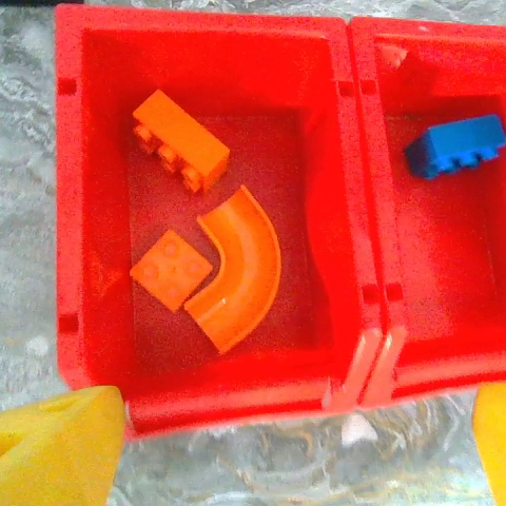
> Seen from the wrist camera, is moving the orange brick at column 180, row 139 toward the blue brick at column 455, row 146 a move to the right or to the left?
Right.
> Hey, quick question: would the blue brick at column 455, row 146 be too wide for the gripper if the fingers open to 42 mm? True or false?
False.
